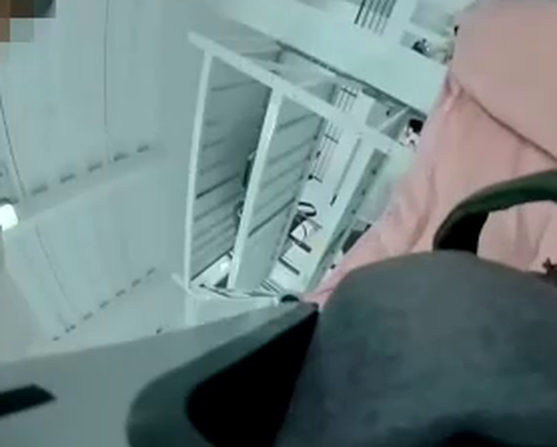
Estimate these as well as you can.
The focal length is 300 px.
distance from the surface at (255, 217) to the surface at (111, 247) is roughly 2.19 m
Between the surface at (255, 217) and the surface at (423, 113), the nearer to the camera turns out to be the surface at (423, 113).
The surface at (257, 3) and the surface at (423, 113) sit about 1.16 m from each other.
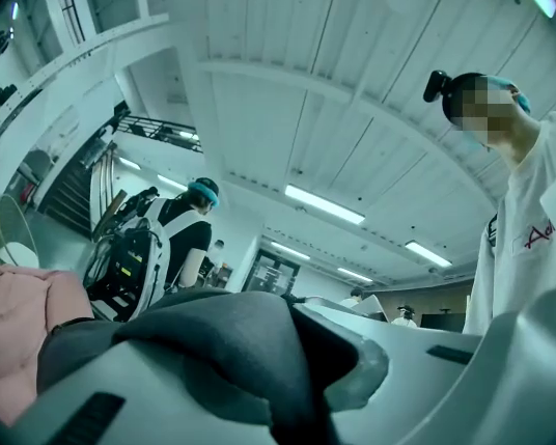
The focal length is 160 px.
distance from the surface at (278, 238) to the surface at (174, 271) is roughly 4.11 m
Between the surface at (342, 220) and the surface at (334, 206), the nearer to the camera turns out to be the surface at (334, 206).
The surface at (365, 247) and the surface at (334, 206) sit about 2.06 m from each other.
